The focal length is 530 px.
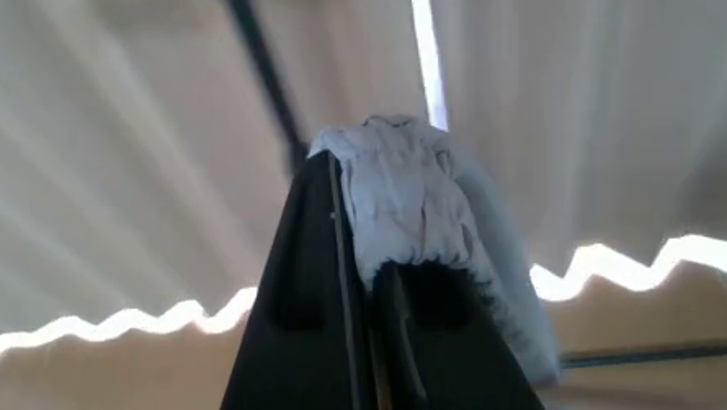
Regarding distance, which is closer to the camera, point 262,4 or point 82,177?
point 262,4

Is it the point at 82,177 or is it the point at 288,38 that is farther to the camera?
the point at 82,177

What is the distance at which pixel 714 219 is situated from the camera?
107.1 centimetres

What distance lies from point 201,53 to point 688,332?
3.511 feet

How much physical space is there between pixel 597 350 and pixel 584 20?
0.720 metres

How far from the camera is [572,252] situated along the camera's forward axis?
1.131 meters

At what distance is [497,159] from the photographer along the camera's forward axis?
0.912 metres

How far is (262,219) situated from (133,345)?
0.643 m

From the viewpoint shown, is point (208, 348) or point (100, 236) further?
point (208, 348)

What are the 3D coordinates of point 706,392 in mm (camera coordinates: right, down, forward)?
(633, 350, 1074)

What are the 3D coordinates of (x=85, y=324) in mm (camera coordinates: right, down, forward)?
(-746, 319, 1364)

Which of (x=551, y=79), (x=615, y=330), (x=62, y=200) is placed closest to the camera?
(x=551, y=79)

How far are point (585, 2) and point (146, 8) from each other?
0.549 m

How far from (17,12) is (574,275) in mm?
1112

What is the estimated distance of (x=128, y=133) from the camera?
829 millimetres

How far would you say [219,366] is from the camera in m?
1.310

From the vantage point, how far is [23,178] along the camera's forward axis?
90.2 centimetres

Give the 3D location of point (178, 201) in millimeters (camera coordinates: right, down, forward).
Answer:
(-354, -8, 984)

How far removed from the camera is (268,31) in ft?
2.250

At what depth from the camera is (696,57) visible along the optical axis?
767mm

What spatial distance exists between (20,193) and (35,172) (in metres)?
0.086

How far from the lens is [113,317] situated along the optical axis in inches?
53.10

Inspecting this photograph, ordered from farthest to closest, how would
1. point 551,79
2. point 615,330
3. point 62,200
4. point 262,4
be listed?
point 615,330
point 62,200
point 551,79
point 262,4
